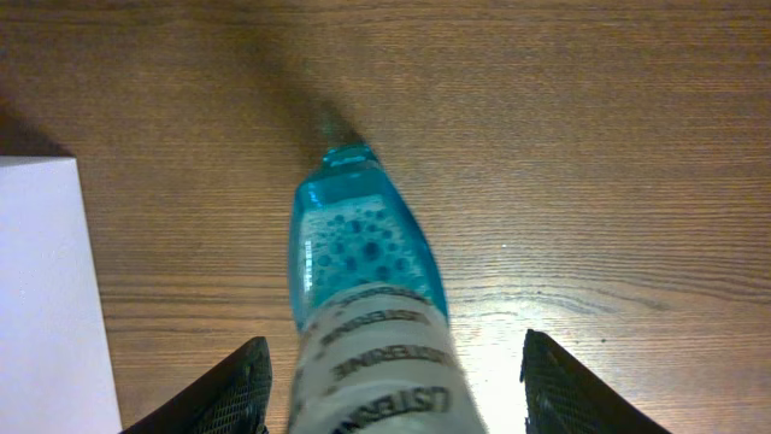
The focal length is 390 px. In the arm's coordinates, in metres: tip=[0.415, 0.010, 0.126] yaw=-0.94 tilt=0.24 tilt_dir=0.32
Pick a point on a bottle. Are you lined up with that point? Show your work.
Bottle: pixel (378, 383)
Where the gripper would land: (366, 229)
Error right in the picture ≈ -0.002 m
Error up in the picture ≈ 0.020 m (as if seen from straight overhead; perspective puts the point's pixel below the landing spot)
Picture right, in the arm's axes = (cos(yaw), sin(yaw)) = (cos(-0.94), sin(-0.94)) = (0.590, -0.808)
Picture up, in the arm's axes = (-sin(yaw), cos(yaw)) = (0.808, 0.590)
Move = error right × picture right + error up × picture up = -0.002 × (0.590, -0.808) + 0.020 × (0.808, 0.590) = (0.015, 0.013) m
Target = tip + move = (0.415, 0.010) + (0.015, 0.013) = (0.430, 0.023) m
Length of the move = √(0.015² + 0.013²) = 0.01985 m
Lined up (within 0.02 m)? 0.01985 < 0.02, so yes
